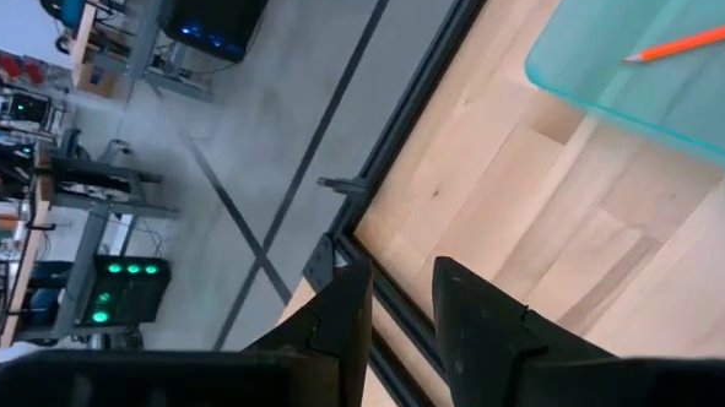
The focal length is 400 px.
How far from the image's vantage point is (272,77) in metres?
2.417

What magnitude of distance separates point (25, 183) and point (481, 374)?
11.803 feet

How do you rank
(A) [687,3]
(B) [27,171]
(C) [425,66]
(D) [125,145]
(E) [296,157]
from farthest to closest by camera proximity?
(D) [125,145] → (B) [27,171] → (E) [296,157] → (C) [425,66] → (A) [687,3]

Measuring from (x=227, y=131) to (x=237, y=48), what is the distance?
563 mm

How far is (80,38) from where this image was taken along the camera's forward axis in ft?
7.759

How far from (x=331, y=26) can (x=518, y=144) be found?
76.41 inches

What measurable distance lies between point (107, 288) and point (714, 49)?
3544mm

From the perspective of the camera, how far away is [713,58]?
25.1 centimetres

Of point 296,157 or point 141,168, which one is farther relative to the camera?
point 141,168

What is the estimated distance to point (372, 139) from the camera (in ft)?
5.654

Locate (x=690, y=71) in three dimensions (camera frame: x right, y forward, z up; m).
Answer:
(0.216, 0.258, 0.087)

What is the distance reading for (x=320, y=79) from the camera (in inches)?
81.00

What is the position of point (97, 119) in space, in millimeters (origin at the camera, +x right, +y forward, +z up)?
(-3337, 4992, 1058)

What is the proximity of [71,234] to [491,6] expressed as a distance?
11.634ft

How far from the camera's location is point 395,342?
389 millimetres

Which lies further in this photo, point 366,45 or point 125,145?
point 125,145

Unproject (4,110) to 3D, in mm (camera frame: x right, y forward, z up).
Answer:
(-3804, 4214, 983)

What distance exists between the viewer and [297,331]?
0.215ft

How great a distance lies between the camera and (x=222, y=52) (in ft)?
8.712

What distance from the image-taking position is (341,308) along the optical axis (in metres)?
0.074

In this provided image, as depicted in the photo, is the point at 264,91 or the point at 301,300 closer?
the point at 301,300

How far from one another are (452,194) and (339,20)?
1889 mm

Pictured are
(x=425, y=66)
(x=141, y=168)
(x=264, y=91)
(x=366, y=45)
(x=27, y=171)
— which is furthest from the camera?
(x=141, y=168)
